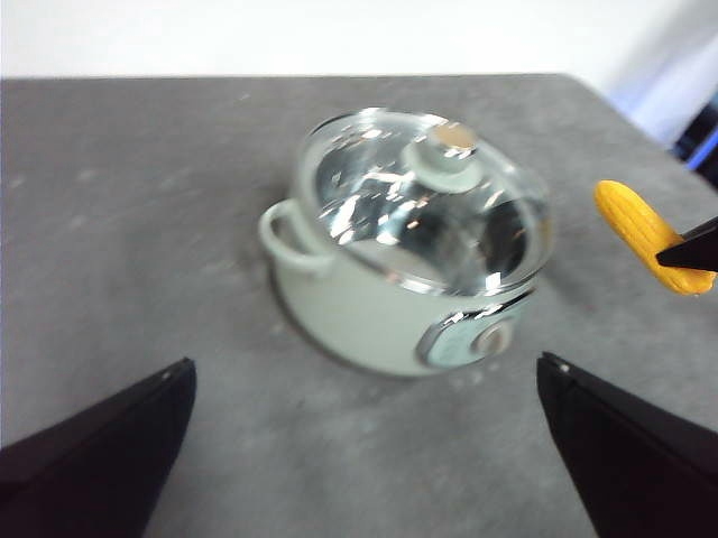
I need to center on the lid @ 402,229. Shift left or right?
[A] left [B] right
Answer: B
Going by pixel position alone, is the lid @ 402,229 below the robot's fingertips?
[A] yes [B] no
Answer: B
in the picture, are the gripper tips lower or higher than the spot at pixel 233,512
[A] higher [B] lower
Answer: A
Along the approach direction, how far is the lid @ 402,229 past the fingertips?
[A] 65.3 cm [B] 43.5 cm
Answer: B
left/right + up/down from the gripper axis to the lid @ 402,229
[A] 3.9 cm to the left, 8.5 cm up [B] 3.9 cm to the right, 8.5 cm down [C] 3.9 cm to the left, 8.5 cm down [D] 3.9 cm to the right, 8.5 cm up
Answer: B
